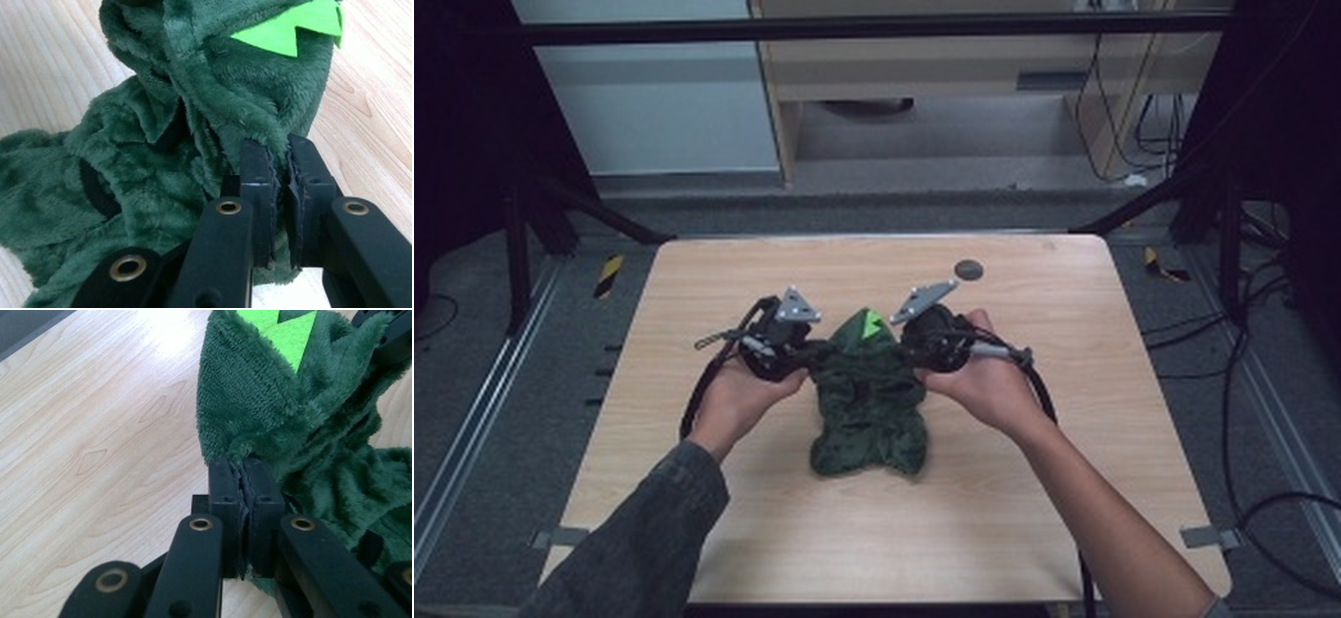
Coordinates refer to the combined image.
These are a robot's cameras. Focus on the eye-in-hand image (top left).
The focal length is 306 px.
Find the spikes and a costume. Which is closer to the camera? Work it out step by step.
Spikes: at (292, 28), depth ≈ 9.2 cm
Costume: at (107, 182), depth ≈ 17.2 cm
Compare the depths: 9.2 < 17.2
Answer: spikes
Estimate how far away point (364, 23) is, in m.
0.29
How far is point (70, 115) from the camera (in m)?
0.21
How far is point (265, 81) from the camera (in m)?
0.09
